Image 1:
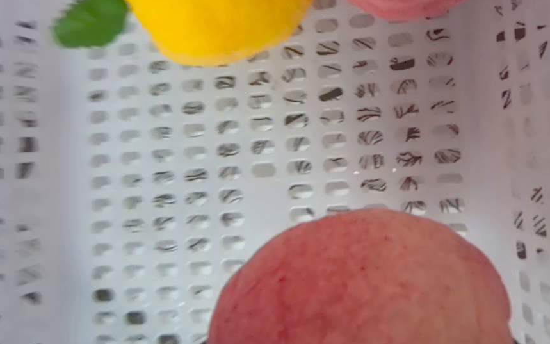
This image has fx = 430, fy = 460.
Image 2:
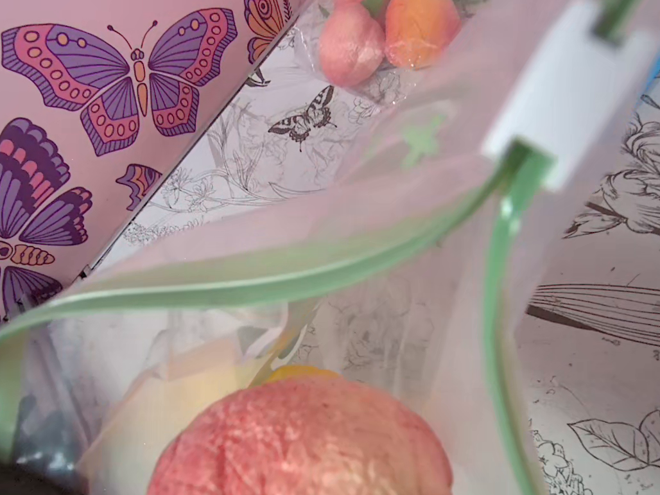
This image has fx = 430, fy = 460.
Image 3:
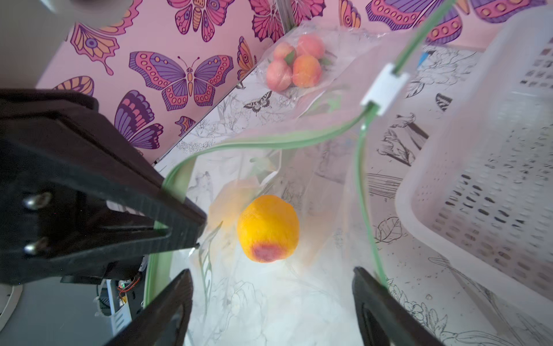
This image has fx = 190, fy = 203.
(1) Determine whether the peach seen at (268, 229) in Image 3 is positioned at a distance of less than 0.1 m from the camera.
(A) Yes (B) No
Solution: B
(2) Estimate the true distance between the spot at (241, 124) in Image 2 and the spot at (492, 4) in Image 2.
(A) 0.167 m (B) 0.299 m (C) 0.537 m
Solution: B
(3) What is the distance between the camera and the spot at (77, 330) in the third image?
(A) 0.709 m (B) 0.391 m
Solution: B
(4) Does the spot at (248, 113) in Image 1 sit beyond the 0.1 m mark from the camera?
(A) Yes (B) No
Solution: A
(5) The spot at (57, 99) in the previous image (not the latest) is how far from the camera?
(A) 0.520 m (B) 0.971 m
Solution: A
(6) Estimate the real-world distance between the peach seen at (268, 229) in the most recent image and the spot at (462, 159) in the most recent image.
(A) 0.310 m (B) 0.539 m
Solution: A
